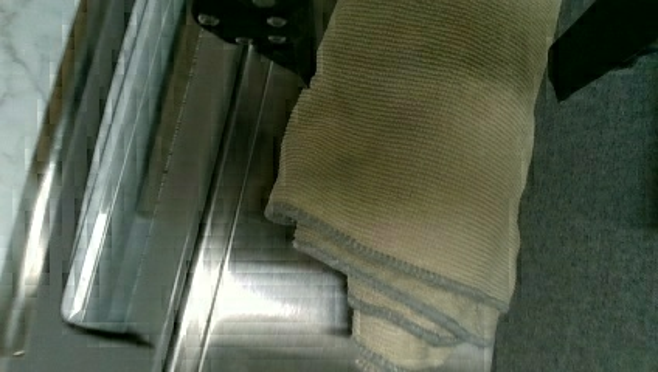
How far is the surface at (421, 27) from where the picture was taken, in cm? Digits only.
18.1
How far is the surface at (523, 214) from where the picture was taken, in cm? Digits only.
47.9
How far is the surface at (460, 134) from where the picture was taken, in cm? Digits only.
18.2
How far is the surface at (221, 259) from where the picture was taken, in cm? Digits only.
19.9
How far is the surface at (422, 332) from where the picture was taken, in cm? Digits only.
18.9
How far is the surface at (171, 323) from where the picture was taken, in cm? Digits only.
19.2
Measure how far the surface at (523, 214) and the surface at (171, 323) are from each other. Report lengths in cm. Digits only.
38.3
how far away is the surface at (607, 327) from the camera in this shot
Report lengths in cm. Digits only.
38.0
